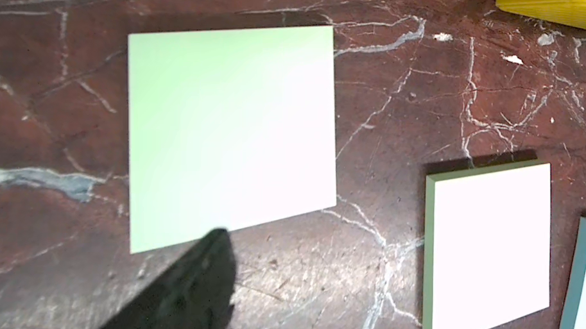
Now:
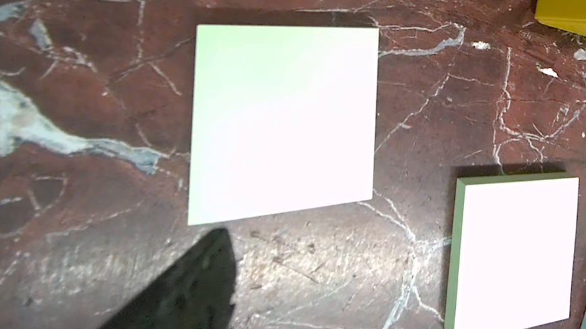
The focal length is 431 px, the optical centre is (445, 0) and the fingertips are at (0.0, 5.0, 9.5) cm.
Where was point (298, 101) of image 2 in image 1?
[249, 109]
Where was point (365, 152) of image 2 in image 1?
[327, 157]
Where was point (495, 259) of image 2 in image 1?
[471, 254]
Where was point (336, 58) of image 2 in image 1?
[289, 60]
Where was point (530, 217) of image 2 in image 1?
[504, 208]
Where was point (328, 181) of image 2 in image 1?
[287, 189]
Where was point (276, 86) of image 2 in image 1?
[223, 94]
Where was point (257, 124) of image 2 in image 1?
[204, 137]
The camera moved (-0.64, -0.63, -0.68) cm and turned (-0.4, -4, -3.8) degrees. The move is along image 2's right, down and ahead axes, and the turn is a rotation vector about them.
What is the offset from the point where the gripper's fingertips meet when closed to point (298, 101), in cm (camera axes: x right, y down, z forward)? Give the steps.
In image 1: (249, 109)
Lens distortion: small
Without the rotation = (249, 109) rotated by (0.4, 4, 3.8) degrees = (278, 91)
Parallax in x = 278 - 298 = -20 px
Pixels from centre = 278 - 445 = -167 px
Depth = (focal length * move right - pixels from centre * move ahead) / parallax = (431 * (-0.64) - (-167) * (-0.68)) / (-20) = (-275.84 - 113.56) / (-20) = -389.4 / (-20) = 19.5 cm
Right of the camera: about -6.6 cm
Down from the camera: about 4.3 cm
From the fingertips = (right, down, depth) - fingertips = (-6.6, 4.3, 19.5) - (0.0, 5.0, 9.5) = (-6.6, -0.7, 10.0) cm
Would closing now pinch that exact spot? no
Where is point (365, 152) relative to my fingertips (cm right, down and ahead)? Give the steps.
In image 1: (327, 157)
Lens distortion: small
Without the rotation = (327, 157) rotated by (0.4, 4, 3.8) degrees = (349, 144)
Parallax in x = 349 - 365 = -16 px
Pixels from centre = 349 - 445 = -96 px
Depth = (focal length * move right - pixels from centre * move ahead) / parallax = (431 * (-0.64) - (-96) * (-0.68)) / (-16) = (-275.84 - 65.28) / (-16) = -341.12 / (-16) = 21.3 cm
Right of the camera: about -3.9 cm
Down from the camera: about 7.0 cm
From the fingertips = (right, down, depth) - fingertips = (-3.9, 7.0, 21.3) - (0.0, 5.0, 9.5) = (-3.9, 2.0, 11.8) cm
Would closing now pinch that exact spot? no
